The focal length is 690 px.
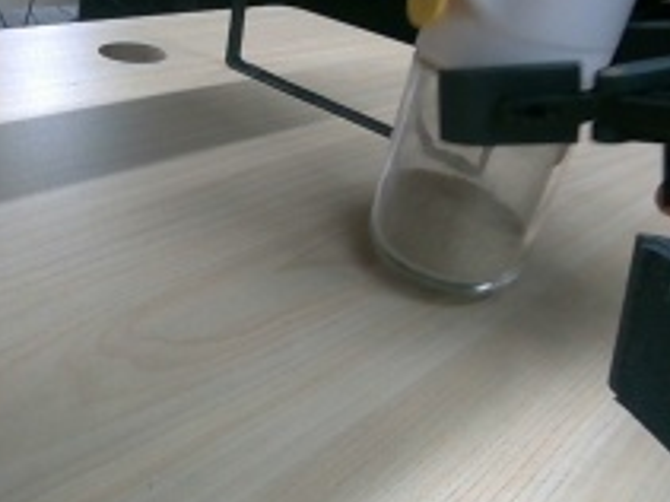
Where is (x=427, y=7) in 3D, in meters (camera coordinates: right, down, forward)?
(0.026, -0.070, 0.201)

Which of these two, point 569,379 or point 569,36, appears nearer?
point 569,36

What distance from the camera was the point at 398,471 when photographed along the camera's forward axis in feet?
0.629

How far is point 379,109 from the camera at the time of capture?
449 mm

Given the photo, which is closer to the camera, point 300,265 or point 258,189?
point 300,265

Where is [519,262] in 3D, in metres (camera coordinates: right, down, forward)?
(0.065, 0.004, 0.264)

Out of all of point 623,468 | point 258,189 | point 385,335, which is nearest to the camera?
point 623,468

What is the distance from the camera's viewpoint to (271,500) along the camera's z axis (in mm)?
173

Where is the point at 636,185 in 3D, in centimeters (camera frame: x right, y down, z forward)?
(16.5, -3.7, 41.1)

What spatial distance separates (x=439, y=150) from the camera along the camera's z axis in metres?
0.231

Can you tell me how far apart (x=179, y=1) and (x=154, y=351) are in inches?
57.13

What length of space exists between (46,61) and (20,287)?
0.819 feet

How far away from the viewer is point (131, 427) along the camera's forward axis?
181 millimetres

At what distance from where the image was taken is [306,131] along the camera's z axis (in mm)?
392

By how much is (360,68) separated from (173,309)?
34.4cm

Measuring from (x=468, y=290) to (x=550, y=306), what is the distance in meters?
0.037

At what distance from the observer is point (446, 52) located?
8.15 inches

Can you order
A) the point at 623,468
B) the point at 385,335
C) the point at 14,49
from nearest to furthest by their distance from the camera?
1. the point at 623,468
2. the point at 385,335
3. the point at 14,49

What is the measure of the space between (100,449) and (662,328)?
0.134 m

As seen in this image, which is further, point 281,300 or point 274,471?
point 281,300

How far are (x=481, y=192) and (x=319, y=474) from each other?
106 mm

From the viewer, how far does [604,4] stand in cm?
19.7

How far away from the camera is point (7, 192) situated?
0.886 feet
